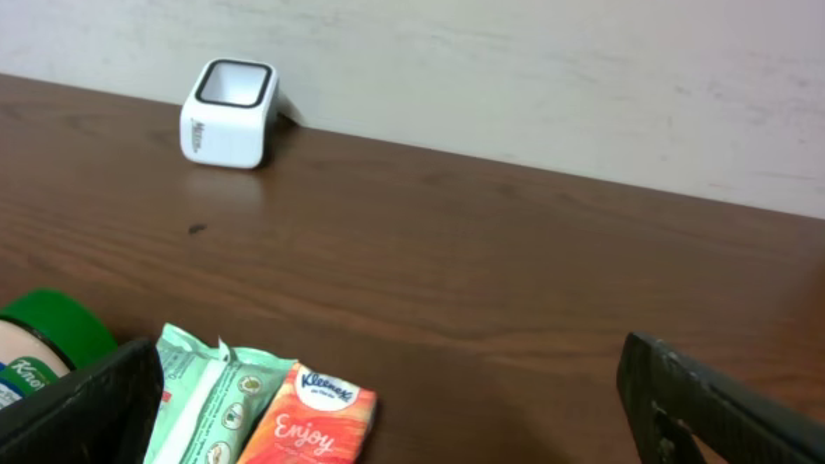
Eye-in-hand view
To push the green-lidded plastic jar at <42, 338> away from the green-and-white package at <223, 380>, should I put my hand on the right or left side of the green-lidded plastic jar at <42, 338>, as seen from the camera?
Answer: Right
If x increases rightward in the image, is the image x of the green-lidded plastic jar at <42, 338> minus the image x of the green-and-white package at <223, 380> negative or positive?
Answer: Negative
